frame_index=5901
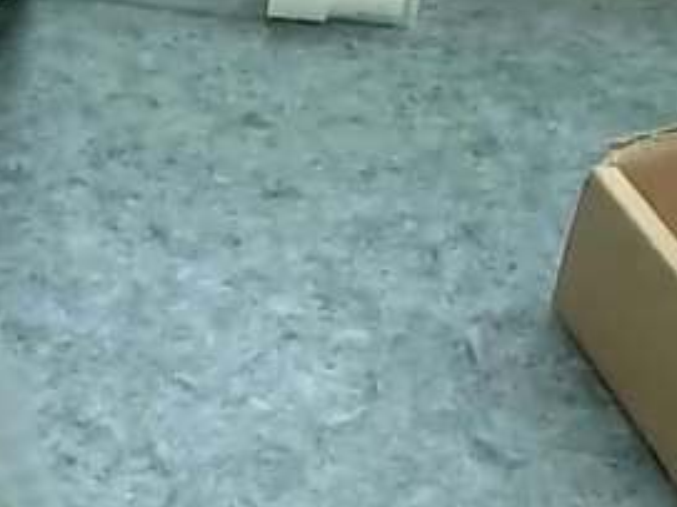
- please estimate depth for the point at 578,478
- Roughly 8.9 inches from the viewpoint.
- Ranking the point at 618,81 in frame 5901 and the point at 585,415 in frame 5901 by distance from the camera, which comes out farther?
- That's the point at 618,81 in frame 5901.
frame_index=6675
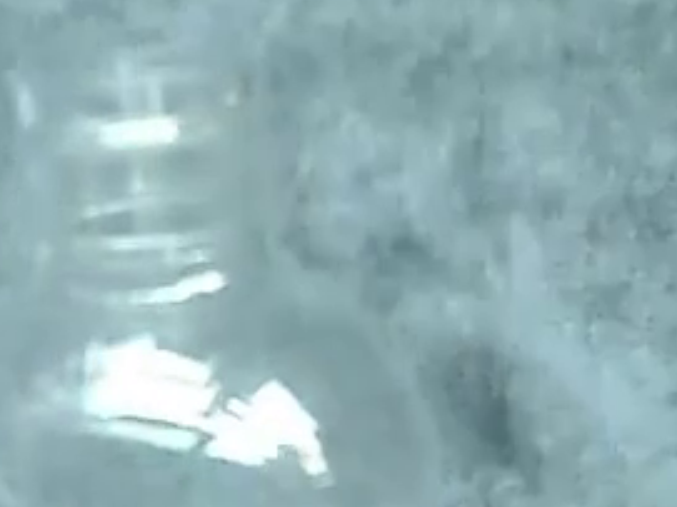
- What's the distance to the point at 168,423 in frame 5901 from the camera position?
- Around 8.9 inches.
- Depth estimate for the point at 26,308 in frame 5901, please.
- The point at 26,308 in frame 5901 sits about 9.6 inches away.
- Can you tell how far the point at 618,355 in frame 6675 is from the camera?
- It's roughly 6.0 inches from the lens.
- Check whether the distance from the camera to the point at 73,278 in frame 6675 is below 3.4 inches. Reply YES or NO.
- NO
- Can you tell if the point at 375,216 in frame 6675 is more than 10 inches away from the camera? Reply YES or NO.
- NO
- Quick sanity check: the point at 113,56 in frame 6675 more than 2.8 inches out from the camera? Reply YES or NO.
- YES
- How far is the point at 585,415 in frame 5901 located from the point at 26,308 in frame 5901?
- It comes to 4.8 inches.
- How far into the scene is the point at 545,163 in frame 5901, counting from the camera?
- The point at 545,163 in frame 5901 sits about 11.6 inches away.
